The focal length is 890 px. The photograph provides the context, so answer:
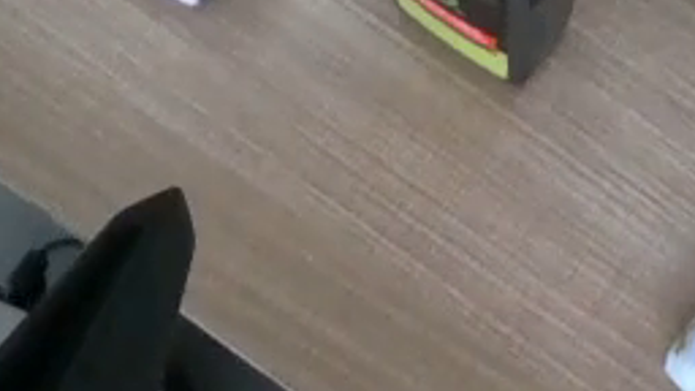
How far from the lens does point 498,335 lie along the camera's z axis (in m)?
0.331

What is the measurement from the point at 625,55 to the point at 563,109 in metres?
0.032

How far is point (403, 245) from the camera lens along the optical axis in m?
0.342

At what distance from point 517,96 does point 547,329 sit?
91 millimetres

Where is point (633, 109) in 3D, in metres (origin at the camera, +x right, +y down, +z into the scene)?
(0.111, -0.033, 0.333)

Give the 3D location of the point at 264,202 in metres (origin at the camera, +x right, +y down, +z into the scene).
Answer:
(-0.031, 0.003, 0.353)

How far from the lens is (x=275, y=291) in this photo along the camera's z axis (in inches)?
13.70

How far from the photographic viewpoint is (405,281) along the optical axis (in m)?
0.340

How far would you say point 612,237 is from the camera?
328 millimetres

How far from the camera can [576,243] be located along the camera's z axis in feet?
1.082

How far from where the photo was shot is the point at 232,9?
14.35 inches

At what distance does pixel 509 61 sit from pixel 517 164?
4.7cm

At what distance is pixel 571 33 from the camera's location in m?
0.341

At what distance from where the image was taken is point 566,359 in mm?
325

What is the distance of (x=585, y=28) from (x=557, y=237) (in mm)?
82

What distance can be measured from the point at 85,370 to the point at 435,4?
22.9 cm

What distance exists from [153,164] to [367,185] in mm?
85

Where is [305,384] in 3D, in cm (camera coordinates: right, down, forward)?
(-1.5, 7.3, 34.1)
